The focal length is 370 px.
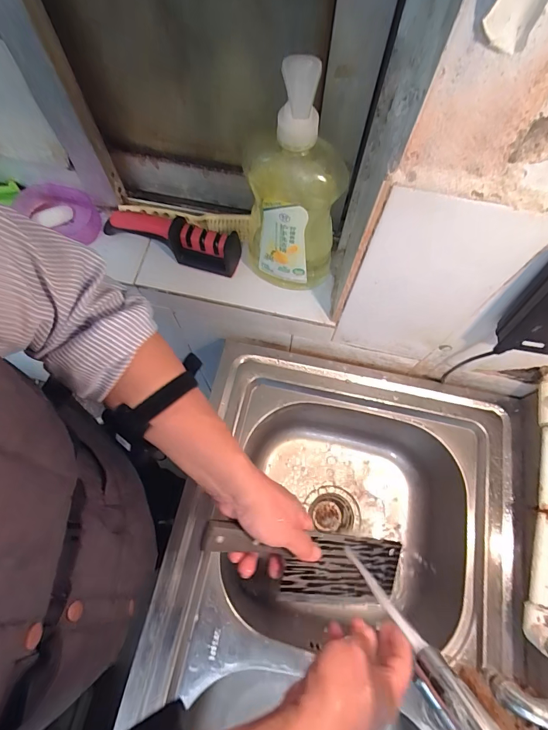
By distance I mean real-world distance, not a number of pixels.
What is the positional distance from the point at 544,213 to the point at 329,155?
0.198 metres

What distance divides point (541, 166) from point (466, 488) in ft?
1.506

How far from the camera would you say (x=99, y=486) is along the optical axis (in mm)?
361

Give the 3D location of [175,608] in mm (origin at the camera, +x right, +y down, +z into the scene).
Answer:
(-133, 329, 496)

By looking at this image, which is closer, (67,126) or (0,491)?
(0,491)

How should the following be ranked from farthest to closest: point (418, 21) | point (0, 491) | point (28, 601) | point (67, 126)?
point (67, 126) → point (418, 21) → point (28, 601) → point (0, 491)

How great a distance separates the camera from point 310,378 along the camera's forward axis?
61.2 centimetres

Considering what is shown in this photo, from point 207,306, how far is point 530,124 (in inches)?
16.45

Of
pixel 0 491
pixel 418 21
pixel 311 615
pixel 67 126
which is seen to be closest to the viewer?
pixel 0 491

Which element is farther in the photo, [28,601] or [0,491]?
[28,601]

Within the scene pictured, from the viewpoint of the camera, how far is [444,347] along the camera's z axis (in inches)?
19.82

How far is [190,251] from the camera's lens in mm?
518

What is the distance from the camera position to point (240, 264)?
0.544m

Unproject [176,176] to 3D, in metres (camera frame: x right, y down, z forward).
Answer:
(-0.140, -0.271, 0.528)

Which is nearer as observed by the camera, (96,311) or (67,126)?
(96,311)

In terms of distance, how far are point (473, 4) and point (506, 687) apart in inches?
19.13

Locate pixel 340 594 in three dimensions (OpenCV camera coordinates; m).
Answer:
(0.081, 0.280, 0.449)

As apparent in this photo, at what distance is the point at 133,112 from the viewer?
1.537ft

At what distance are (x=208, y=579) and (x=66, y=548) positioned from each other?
264 mm

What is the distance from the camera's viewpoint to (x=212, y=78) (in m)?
0.436

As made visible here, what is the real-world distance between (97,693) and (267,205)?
44.28 inches

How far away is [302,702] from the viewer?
11.58 inches

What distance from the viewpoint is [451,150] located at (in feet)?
0.877
